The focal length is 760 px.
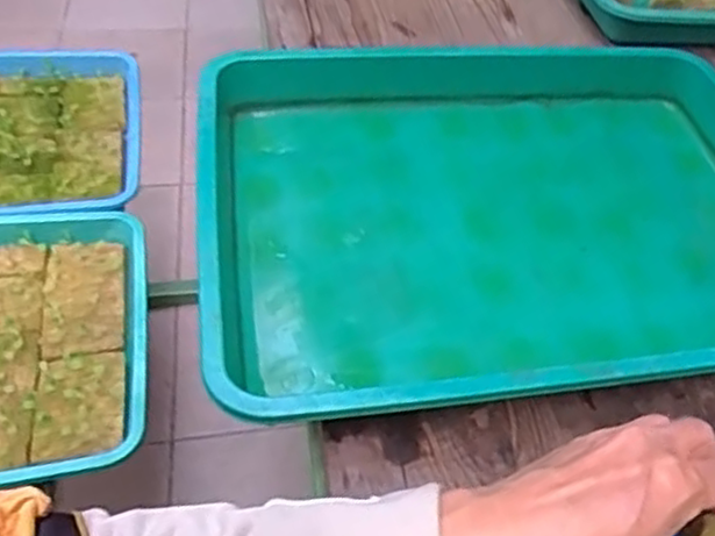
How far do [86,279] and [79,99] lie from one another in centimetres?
32.0

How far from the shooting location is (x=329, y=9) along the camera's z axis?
70.3cm

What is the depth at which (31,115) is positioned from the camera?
101.3 centimetres

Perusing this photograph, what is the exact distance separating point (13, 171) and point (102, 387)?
34.8 centimetres

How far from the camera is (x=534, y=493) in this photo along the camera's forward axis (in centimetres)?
29.2

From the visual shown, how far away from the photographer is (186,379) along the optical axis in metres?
1.23

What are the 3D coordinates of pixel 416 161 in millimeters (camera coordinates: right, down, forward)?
(45, -80, 563)

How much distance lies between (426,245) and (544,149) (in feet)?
0.51

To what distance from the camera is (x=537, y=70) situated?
0.60m

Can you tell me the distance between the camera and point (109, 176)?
37.28 inches

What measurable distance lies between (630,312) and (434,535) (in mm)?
257

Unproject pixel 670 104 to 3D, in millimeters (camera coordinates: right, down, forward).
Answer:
(266, -139, 615)

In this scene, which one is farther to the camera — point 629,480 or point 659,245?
point 659,245

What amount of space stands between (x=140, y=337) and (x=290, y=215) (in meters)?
0.30

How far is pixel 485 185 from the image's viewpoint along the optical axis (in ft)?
1.82

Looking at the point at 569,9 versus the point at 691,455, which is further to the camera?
the point at 569,9

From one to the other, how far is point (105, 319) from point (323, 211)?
0.37 m

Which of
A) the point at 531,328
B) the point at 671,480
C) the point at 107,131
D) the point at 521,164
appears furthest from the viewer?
the point at 107,131

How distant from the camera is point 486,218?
1.739 ft

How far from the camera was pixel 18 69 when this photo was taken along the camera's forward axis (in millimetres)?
1064

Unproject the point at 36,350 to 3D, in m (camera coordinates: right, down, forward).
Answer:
(-0.303, 0.077, 0.772)

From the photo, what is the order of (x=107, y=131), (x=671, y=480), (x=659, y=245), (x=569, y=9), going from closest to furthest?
1. (x=671, y=480)
2. (x=659, y=245)
3. (x=569, y=9)
4. (x=107, y=131)

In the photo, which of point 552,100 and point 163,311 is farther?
point 163,311
